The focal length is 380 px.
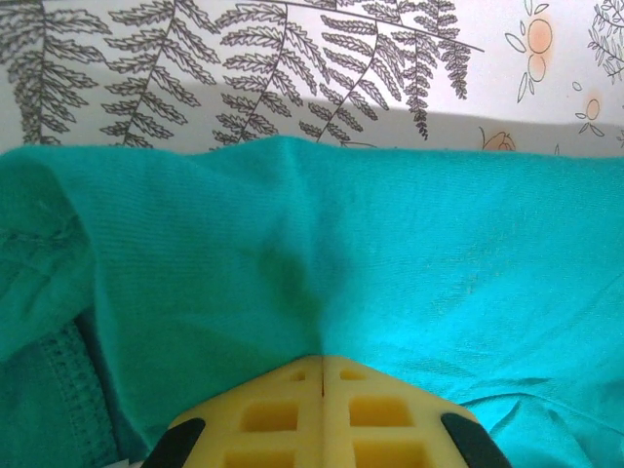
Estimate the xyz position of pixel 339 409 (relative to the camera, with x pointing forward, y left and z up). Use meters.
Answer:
(0.066, -0.004, -0.031)

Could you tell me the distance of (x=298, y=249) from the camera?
0.270 feet

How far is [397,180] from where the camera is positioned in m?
0.09

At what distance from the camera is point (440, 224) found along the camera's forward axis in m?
0.10

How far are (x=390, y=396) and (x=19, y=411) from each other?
0.220 ft

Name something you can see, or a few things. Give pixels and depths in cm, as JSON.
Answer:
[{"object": "teal cloth", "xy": [389, 253], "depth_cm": 9.3}]

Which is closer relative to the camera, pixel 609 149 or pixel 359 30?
pixel 359 30

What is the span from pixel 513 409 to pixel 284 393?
9.9 cm

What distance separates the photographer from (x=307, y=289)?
0.09 meters

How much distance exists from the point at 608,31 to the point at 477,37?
0.240ft

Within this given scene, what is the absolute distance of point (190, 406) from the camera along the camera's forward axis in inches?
2.81

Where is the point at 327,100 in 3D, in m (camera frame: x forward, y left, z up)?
(0.094, -0.003, 0.033)

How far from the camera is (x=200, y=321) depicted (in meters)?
0.07

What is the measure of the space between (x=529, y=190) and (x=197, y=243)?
9.1 cm

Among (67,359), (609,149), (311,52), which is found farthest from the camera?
(609,149)

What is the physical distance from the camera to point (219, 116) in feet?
0.27

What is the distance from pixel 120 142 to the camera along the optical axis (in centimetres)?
7.5

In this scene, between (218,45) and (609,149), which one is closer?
(218,45)
